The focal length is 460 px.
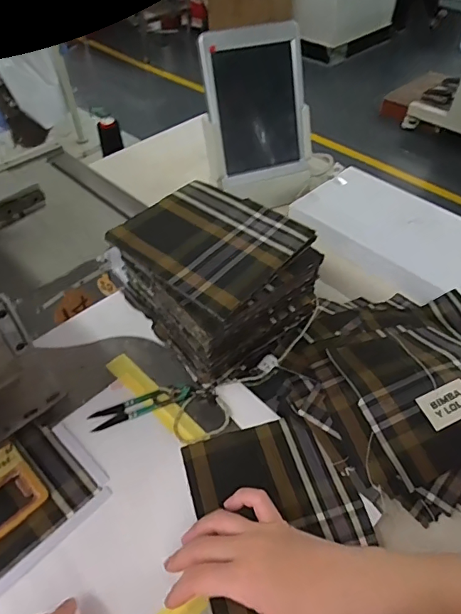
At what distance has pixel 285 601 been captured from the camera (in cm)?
30.1

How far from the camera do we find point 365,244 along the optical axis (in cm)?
61.1

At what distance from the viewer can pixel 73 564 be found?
1.250 ft

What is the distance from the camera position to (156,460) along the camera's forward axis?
440 millimetres

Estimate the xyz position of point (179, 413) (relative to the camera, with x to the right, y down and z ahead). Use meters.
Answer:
(-0.052, 0.110, 0.472)

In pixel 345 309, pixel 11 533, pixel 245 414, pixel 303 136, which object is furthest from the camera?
pixel 303 136

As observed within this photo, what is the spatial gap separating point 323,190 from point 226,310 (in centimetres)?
35.5

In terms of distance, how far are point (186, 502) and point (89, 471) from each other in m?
0.097

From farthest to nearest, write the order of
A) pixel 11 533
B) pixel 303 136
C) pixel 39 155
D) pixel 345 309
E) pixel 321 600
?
pixel 39 155, pixel 303 136, pixel 345 309, pixel 11 533, pixel 321 600

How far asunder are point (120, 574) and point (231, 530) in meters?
0.108

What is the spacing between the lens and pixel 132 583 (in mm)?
371

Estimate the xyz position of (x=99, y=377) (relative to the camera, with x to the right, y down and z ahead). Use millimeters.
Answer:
(-145, 78, 508)

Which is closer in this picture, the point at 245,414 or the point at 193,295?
the point at 193,295

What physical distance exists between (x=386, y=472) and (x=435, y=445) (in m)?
0.051

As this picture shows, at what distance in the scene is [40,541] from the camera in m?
0.393

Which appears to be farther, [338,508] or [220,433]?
[220,433]

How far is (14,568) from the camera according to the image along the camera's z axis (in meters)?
0.378

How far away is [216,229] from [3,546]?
35.0 centimetres

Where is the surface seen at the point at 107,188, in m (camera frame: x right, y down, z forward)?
(-0.207, -0.198, 0.767)

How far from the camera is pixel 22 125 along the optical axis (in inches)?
37.85

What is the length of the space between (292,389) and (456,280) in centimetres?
25.1

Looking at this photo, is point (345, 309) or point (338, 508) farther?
point (345, 309)

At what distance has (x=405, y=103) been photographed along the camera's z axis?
8.431 feet
